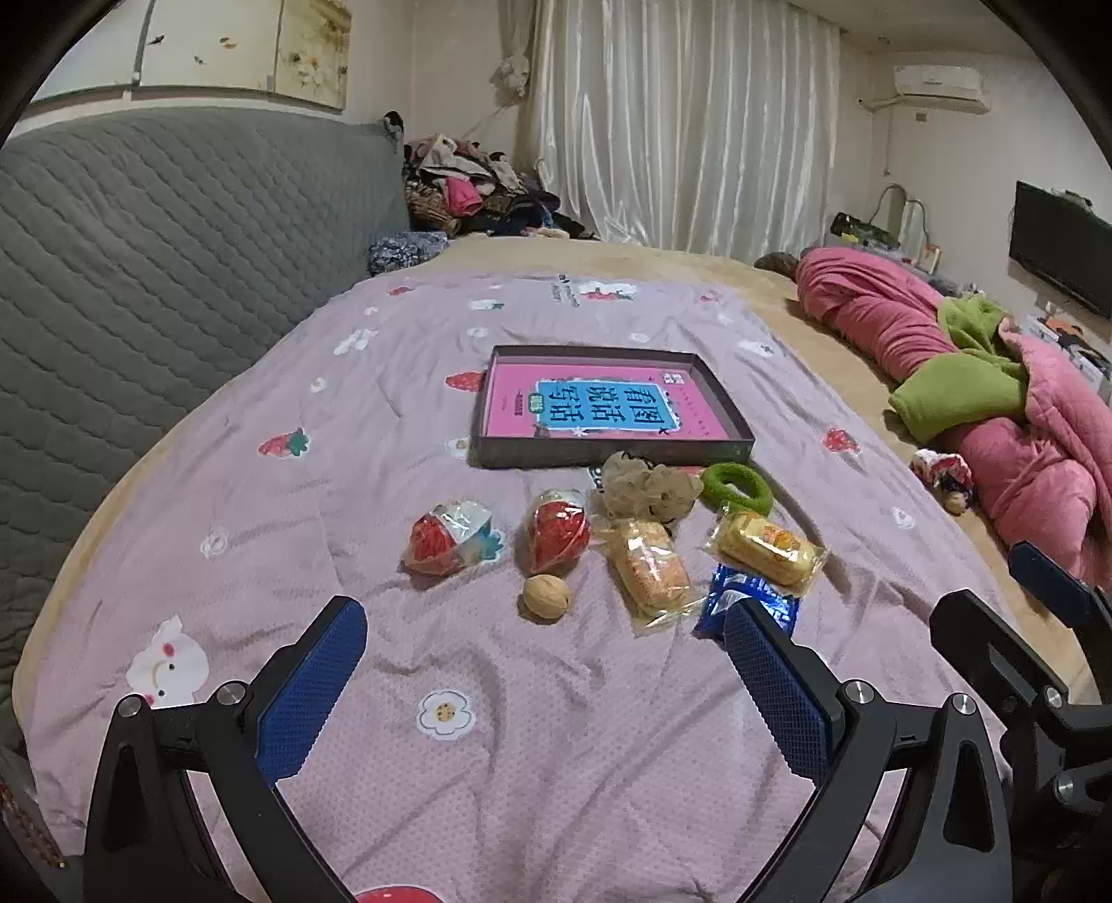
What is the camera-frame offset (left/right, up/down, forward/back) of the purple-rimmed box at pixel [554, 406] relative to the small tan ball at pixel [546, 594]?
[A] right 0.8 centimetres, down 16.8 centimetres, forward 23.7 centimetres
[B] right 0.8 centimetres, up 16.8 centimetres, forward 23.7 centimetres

[B]

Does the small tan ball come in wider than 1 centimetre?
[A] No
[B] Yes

[B]

